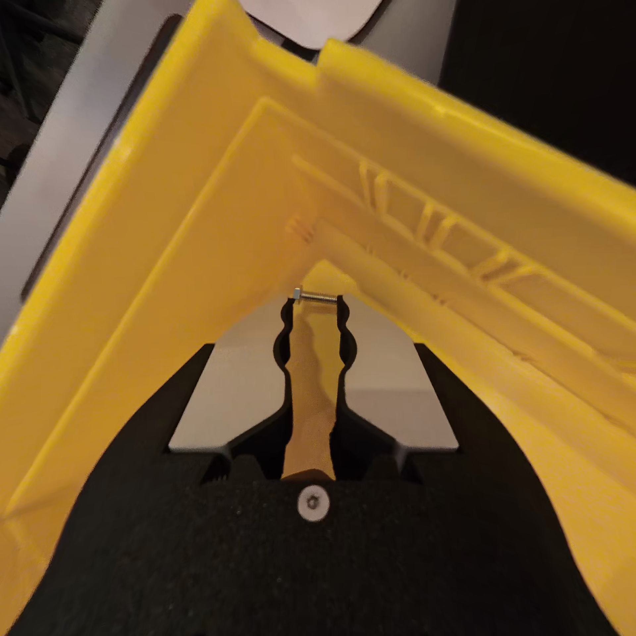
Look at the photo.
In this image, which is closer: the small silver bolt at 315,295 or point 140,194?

Point 140,194

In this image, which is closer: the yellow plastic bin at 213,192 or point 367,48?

The yellow plastic bin at 213,192

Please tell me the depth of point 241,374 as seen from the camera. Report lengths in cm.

~8.1 cm

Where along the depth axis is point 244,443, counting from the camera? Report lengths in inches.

~2.5 in

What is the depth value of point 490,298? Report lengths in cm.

~9.8 cm

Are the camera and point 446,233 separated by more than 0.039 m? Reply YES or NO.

YES

